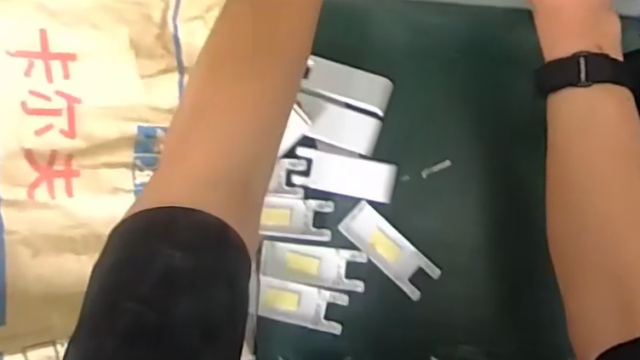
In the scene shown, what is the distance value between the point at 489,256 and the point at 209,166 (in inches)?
17.18

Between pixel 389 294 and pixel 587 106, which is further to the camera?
pixel 389 294

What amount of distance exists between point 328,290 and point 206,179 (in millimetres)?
281

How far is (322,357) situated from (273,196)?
0.560 feet

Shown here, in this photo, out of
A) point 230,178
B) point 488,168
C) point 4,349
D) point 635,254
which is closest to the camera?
point 230,178

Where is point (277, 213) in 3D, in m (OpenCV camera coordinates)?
(-0.043, 0.034, 0.571)

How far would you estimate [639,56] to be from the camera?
1.381 ft

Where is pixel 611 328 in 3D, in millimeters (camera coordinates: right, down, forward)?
(211, 108, 389)

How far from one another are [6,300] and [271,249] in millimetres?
259

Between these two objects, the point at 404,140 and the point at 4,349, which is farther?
the point at 404,140

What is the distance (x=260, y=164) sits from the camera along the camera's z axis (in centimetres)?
34.0

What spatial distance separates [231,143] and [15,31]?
28.8cm

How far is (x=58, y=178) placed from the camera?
0.547 metres

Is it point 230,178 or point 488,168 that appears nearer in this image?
point 230,178

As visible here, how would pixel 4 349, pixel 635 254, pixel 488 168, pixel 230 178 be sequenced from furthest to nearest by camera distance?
pixel 488 168 → pixel 4 349 → pixel 635 254 → pixel 230 178

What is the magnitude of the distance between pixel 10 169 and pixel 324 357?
0.359 meters

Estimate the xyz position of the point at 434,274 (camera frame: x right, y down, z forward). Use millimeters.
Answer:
(114, 94, 546)

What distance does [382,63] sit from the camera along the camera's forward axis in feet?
2.184

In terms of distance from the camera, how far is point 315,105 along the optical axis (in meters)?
0.563

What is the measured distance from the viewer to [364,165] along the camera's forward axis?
1.850 feet

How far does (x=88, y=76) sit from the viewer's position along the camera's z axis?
0.521 metres

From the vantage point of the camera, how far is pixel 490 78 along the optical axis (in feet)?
2.137

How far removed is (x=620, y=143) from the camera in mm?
398
